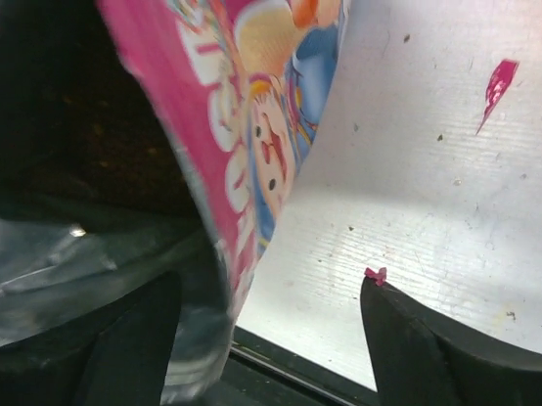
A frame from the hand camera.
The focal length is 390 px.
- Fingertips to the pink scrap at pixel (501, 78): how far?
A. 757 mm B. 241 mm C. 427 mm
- B
